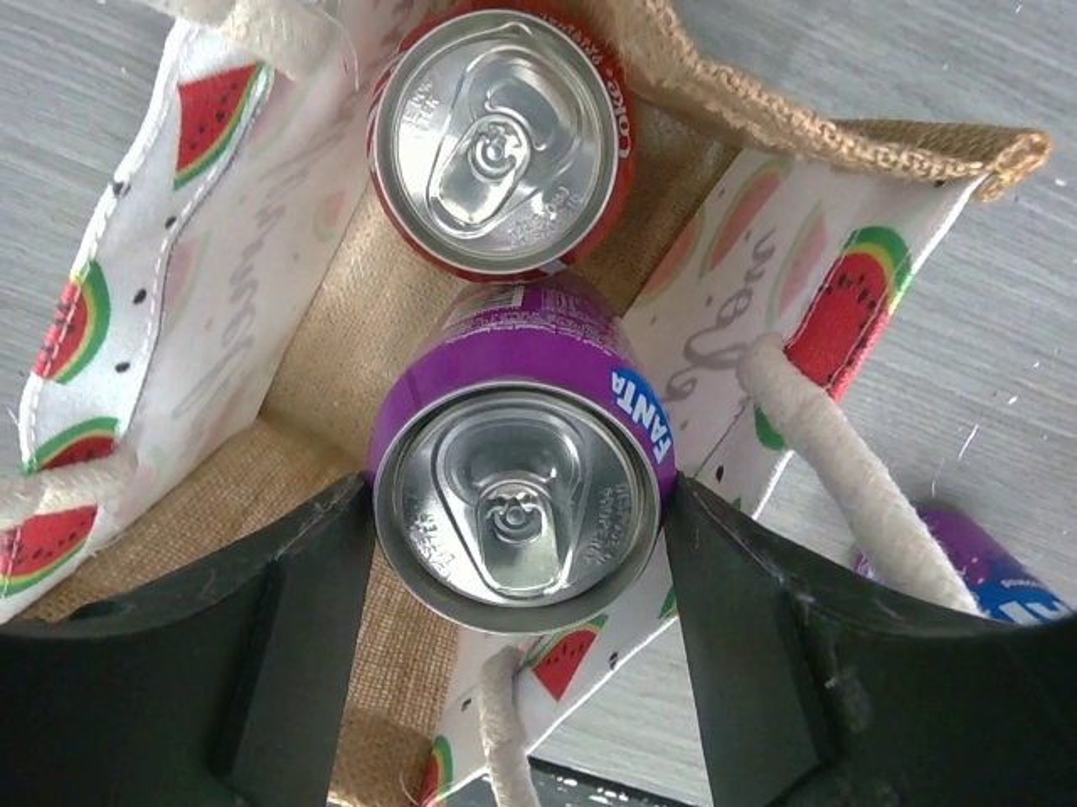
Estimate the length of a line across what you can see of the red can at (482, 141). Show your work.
Real size ~ 5.8 cm
Edges: (367, 141), (633, 141)
Size in pixels = 633 - 367 = 266 px
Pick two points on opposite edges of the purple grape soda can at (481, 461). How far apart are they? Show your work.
Real size ~ 5.7 cm
Edges: (374, 476), (670, 437)
Size in pixels = sqrt((670 - 374)**2 + (476 - 437)**2) = 299 px
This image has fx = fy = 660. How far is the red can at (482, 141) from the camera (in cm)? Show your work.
Distance from the camera = focal length * real size / size in pixels = 660 * 5.8 / 266 = 14.4 cm
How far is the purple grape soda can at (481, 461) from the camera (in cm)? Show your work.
Distance from the camera = focal length * real size / size in pixels = 660 * 5.7 / 299 = 12.6 cm
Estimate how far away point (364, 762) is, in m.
0.183
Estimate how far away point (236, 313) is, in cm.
19.5
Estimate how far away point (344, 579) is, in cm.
12.0
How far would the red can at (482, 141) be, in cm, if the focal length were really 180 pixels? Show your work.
Distance from the camera = focal length * real size / size in pixels = 180 * 5.8 / 266 = 3.9 cm
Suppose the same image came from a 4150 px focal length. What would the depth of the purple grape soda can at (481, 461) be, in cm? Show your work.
Distance from the camera = focal length * real size / size in pixels = 4150 * 5.7 / 299 = 79.1 cm
